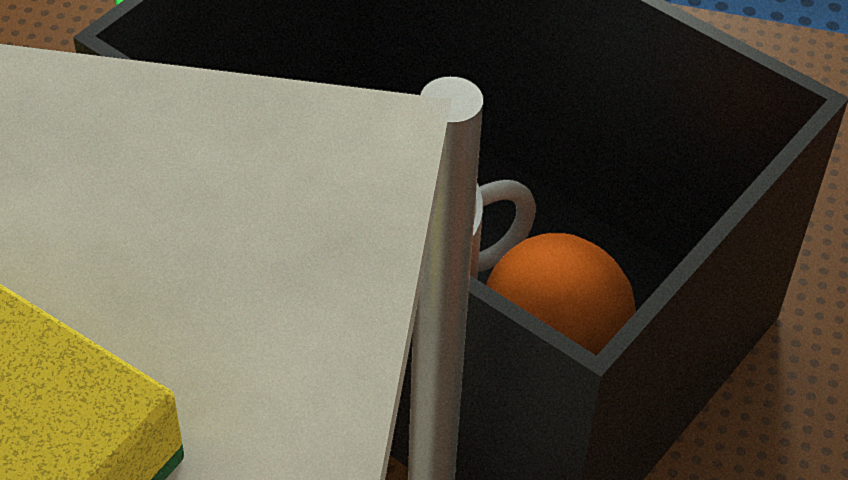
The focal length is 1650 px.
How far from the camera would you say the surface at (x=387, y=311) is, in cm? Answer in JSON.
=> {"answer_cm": 49.5}
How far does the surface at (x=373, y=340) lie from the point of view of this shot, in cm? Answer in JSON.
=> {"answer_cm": 48.8}
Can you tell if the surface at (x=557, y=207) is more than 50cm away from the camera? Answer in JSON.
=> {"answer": true}
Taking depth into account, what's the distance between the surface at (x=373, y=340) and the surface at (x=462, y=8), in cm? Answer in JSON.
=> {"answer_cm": 43.0}
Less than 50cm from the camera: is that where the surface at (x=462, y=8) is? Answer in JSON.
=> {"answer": false}
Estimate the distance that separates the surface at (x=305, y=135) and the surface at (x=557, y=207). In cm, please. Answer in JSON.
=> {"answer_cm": 40.8}
